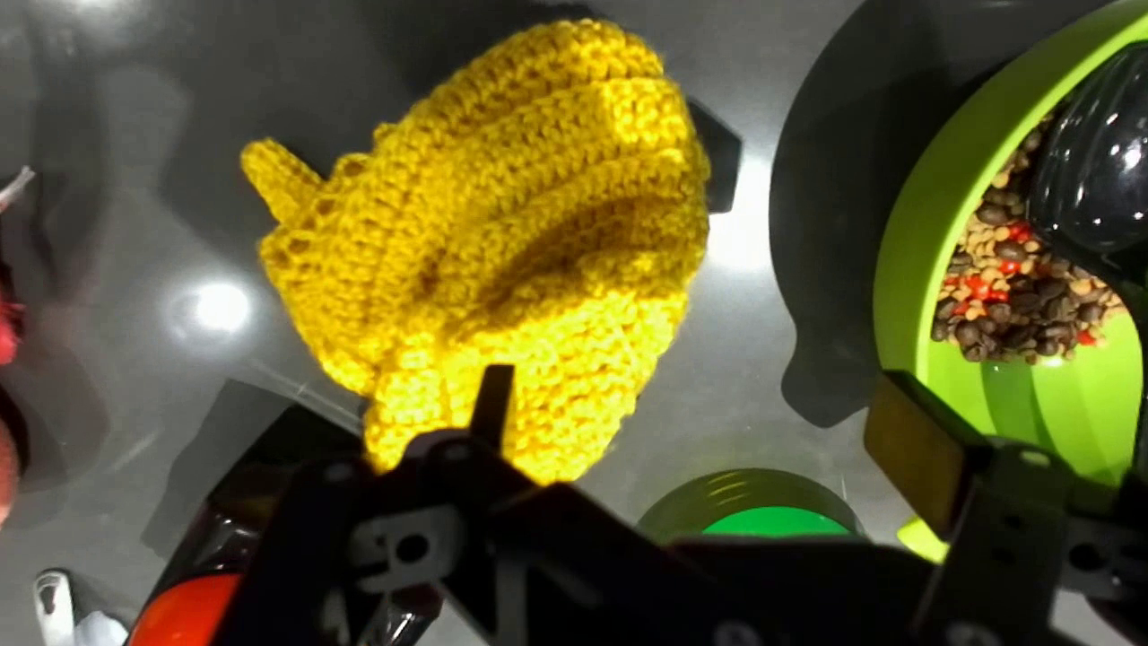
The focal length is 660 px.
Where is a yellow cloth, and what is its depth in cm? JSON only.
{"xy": [491, 243], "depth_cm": 21.0}
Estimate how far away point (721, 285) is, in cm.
27.5
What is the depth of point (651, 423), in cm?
29.9
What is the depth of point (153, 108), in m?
0.26
